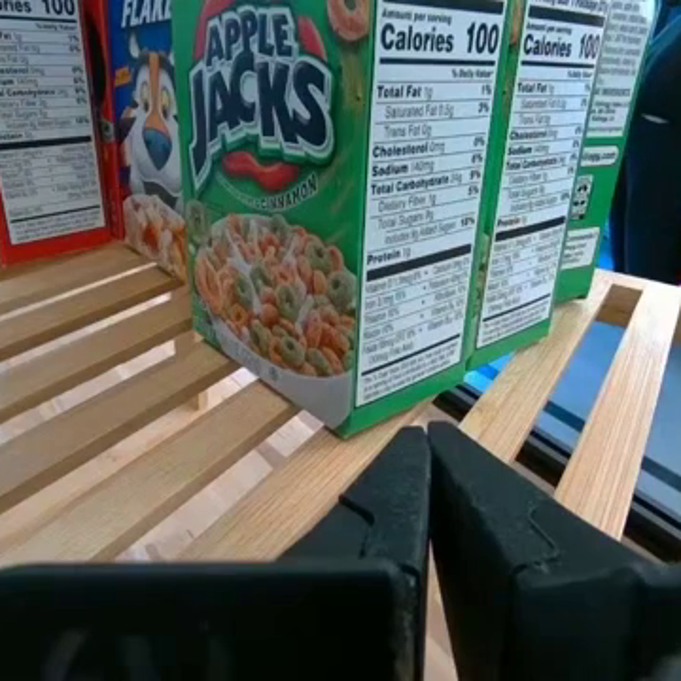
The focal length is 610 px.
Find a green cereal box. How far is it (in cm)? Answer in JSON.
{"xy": [333, 87], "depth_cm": 12.6}
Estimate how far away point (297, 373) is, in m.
0.159
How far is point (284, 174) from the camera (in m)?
0.144
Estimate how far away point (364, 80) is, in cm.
12.1
